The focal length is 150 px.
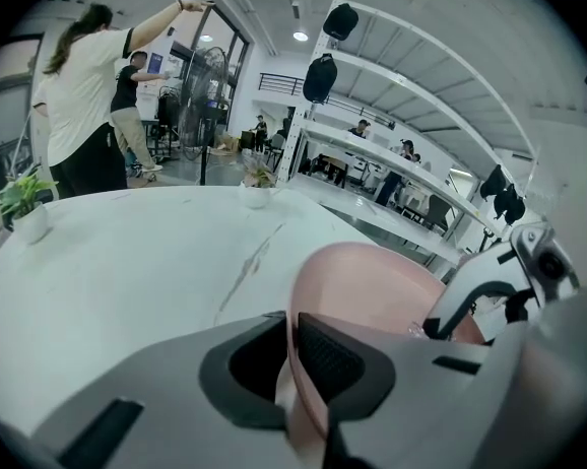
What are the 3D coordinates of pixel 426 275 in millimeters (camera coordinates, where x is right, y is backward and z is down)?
(200, -184, 60)

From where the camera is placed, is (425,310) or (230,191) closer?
(425,310)

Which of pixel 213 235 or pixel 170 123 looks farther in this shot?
pixel 170 123

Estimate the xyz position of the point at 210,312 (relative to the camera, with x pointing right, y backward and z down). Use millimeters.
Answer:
(-67, -107, 63)

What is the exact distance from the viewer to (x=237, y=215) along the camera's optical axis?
0.812 feet

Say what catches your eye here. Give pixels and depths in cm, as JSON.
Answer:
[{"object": "table", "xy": [161, 264], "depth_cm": 12.6}]

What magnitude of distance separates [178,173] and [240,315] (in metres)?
2.437

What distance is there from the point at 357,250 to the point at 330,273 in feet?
0.206

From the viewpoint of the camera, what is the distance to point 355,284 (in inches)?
7.11

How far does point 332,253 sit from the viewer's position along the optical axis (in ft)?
0.623

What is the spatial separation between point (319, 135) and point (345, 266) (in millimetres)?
872

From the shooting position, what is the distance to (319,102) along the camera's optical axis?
624mm

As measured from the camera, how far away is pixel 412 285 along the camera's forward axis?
0.613 feet

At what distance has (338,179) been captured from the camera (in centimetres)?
212.7

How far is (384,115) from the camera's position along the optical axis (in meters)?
1.007

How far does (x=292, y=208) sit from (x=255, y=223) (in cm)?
12.5

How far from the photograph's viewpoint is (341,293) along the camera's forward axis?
0.164 m

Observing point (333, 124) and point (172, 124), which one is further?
point (333, 124)
